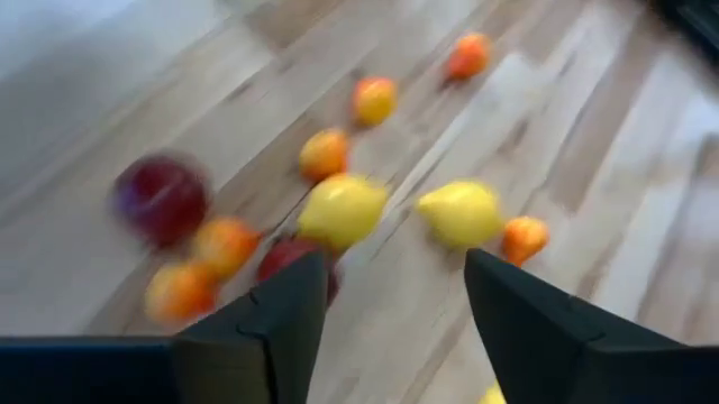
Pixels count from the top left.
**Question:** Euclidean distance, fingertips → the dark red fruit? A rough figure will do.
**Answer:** About 13 cm straight-line.

